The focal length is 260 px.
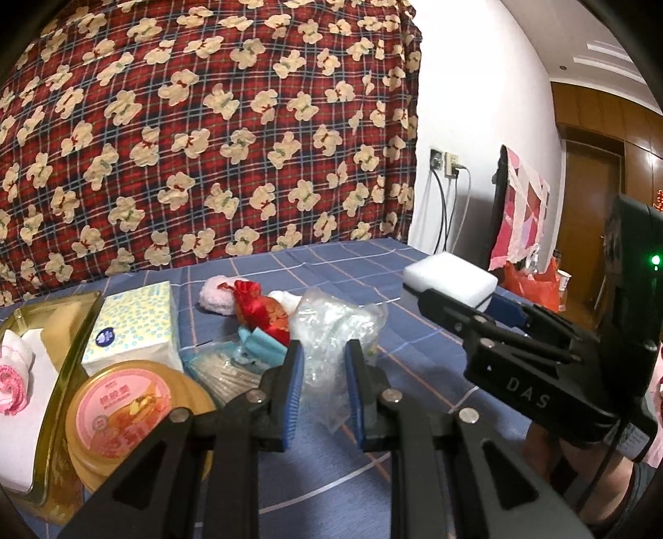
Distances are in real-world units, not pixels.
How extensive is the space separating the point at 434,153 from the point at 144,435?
3.080ft

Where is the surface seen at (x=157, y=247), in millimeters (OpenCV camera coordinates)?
(-335, -73, 426)

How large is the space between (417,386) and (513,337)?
135mm

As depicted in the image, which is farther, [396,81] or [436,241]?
[436,241]

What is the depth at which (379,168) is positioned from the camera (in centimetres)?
62.1

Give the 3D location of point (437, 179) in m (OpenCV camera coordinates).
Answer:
(0.367, -0.338, 0.714)

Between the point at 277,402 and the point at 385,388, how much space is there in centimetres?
3.7

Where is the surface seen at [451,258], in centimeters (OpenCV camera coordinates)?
(9.9, -1.9, 17.8)

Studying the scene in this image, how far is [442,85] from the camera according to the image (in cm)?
62.2

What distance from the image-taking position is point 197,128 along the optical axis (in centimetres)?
36.6

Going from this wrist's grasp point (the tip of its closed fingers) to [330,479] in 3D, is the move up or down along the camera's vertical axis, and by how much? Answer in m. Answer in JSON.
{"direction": "down", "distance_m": 0.091}

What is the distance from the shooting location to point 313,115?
47.9 cm

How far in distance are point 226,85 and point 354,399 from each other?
54.2cm

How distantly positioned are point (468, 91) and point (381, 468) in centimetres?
118.1

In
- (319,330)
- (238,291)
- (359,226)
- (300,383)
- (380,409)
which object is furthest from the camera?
(359,226)

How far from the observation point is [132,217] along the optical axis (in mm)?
365

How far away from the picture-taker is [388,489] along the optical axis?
0.119 meters

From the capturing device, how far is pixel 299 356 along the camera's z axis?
0.337 feet

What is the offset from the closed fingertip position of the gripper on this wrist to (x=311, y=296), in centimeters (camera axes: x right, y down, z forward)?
(-0.7, -2.7, 1.1)

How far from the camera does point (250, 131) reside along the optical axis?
0.425 meters

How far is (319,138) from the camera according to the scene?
20.03 inches

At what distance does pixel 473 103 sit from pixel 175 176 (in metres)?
1.087

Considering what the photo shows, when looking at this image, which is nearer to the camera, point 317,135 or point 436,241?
point 317,135

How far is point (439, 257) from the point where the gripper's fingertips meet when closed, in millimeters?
113

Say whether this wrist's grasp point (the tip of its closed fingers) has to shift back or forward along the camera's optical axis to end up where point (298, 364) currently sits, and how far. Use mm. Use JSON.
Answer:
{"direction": "back", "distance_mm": 33}

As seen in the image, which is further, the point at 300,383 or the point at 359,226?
the point at 359,226

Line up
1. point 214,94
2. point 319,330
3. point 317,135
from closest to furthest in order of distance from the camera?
point 319,330 → point 214,94 → point 317,135
